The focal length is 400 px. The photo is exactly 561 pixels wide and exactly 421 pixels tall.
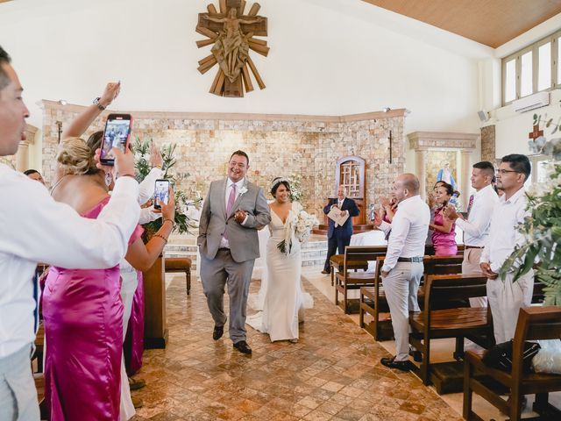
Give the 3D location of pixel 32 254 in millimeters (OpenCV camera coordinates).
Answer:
(-581, 104, 945)

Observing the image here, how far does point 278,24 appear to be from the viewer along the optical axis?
12875 mm

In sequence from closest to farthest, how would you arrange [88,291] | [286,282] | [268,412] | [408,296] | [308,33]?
[88,291] → [268,412] → [408,296] → [286,282] → [308,33]

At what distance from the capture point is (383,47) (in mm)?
13125

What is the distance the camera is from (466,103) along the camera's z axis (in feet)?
44.7

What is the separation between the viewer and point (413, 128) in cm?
1338

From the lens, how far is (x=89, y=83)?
12000mm

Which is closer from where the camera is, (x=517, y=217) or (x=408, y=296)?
(x=517, y=217)

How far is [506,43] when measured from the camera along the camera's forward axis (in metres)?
12.6

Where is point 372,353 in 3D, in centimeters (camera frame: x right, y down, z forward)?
(91, 142, 399)

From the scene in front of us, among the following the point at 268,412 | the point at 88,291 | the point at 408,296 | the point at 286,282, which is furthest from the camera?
the point at 286,282

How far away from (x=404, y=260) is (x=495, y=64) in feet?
40.2

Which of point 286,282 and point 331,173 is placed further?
point 331,173

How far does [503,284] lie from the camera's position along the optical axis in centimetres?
308

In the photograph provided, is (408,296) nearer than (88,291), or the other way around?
(88,291)

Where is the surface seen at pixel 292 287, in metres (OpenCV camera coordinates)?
(0.13, 0.85, 4.46)

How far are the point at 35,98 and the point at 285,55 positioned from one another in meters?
7.56

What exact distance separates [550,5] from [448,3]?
2.52 metres

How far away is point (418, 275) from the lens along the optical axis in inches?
149

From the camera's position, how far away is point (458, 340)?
3805mm

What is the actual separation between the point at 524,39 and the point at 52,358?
45.8ft

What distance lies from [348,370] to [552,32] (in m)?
11.6

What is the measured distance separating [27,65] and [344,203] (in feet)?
33.2
